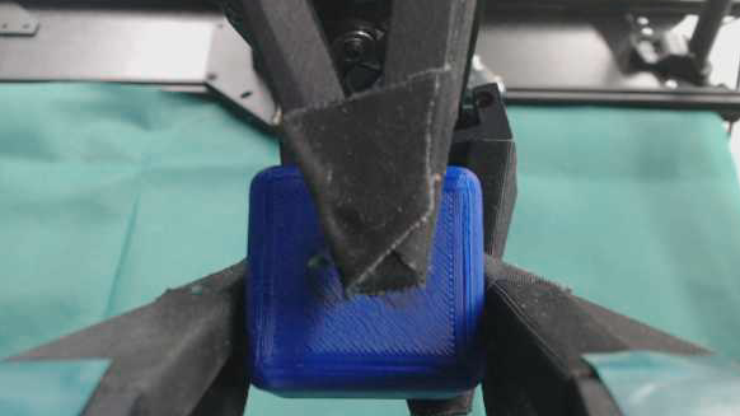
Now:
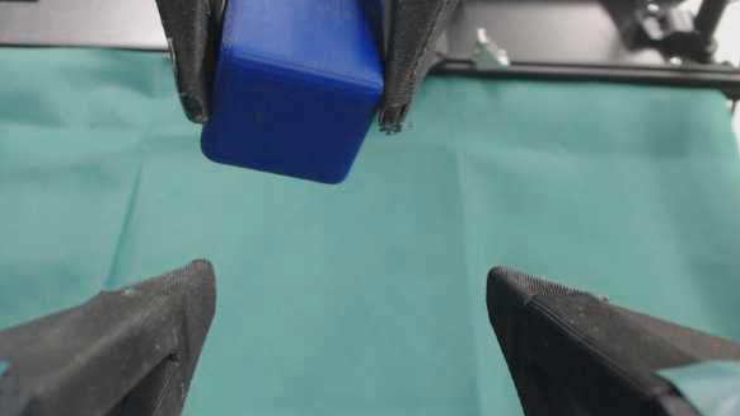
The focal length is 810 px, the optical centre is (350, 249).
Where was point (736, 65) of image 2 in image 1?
[732, 87]
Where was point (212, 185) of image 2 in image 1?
[210, 216]
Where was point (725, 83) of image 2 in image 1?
[721, 105]
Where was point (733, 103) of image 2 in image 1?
[729, 125]
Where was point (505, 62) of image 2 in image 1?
[501, 89]
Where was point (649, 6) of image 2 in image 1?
[643, 31]
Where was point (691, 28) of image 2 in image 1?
[685, 51]
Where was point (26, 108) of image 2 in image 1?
[22, 143]
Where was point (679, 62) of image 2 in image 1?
[675, 85]
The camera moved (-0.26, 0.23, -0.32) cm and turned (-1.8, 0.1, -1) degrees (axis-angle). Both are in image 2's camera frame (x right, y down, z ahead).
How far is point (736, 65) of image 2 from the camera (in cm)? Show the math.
Match in image 1: (732, 87)
Lens distortion: small
With the camera's turn undone = (732, 87) rotated by (1.8, -0.1, 1) degrees = (736, 67)
Parallax in y = 67 - 65 = 2 px, too small to triangulate
Depth by eye ≈ 72.1 cm
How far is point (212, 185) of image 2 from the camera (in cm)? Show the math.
Match in image 1: (210, 216)
Lens distortion: small
With the camera's turn undone = (210, 216) rotated by (1.8, -0.1, 1) degrees = (209, 188)
Parallax in x = 209 - 212 = -3 px, too small to triangulate
Depth by eye ≈ 59.0 cm
